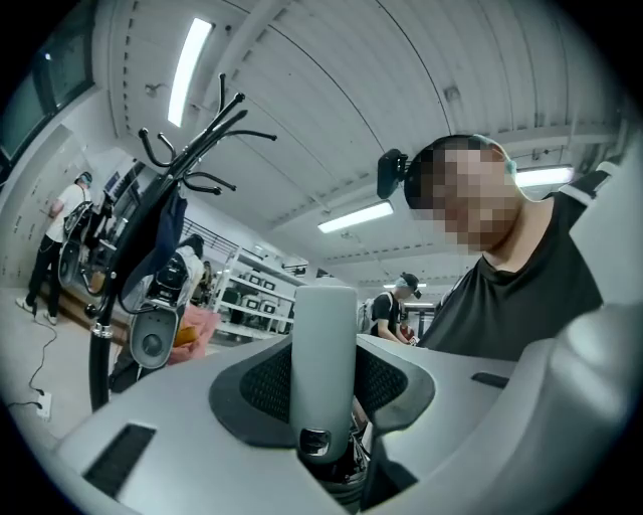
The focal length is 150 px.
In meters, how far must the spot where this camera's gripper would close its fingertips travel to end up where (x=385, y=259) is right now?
3.466

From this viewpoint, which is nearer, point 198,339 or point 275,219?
point 198,339

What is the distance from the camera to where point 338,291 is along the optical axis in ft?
0.280

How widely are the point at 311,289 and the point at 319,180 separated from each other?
86.32 inches

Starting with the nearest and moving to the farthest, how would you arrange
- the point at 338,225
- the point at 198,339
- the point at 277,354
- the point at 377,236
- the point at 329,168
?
the point at 277,354, the point at 198,339, the point at 329,168, the point at 338,225, the point at 377,236

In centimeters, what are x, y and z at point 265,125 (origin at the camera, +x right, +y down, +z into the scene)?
(-61.9, -151.4, 134.4)

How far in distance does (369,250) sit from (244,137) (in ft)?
9.493

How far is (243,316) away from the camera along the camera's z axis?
2.729 m

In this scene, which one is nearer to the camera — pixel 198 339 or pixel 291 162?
pixel 198 339

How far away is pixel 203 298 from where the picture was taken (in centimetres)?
329.1

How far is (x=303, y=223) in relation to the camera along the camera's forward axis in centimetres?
297.7

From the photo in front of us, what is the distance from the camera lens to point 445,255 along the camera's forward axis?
2675mm

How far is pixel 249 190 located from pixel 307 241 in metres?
1.755

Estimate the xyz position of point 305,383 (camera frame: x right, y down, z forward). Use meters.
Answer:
(-0.008, 0.072, 0.072)

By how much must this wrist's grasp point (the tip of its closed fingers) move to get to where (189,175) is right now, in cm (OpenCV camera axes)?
(-34.3, -26.5, 17.8)

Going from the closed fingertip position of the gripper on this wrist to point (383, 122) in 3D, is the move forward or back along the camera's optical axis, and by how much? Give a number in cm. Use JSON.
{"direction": "forward", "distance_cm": 99.3}

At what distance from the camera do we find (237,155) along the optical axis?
69.48 inches

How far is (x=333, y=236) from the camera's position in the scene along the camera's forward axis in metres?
3.192

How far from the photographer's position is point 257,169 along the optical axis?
6.487 feet

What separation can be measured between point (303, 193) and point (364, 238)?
59.74 inches

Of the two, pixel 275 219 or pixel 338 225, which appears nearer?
pixel 338 225

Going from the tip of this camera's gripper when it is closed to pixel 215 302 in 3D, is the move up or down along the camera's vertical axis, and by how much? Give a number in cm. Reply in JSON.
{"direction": "down", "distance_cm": 61.1}

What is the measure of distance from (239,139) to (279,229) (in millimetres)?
1859

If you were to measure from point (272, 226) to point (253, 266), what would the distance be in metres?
1.007

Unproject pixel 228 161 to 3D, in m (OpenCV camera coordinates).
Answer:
(-1.394, -1.475, 1.876)

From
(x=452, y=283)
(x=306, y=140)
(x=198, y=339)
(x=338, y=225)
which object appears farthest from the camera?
(x=452, y=283)

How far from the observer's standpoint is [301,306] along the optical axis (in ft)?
0.282
